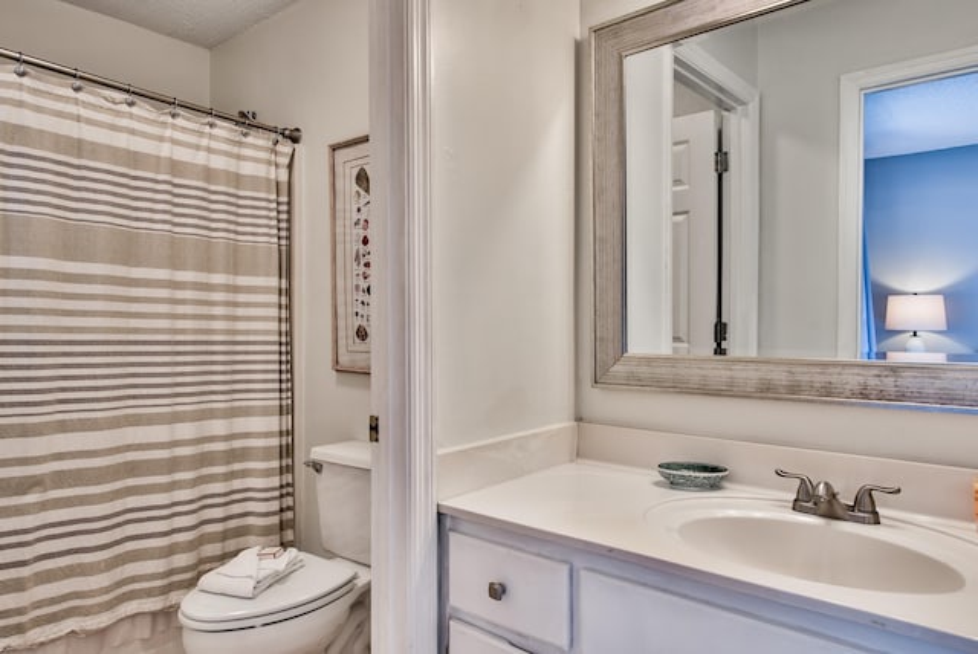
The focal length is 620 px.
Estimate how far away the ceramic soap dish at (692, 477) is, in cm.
131.0
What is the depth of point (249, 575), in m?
1.75
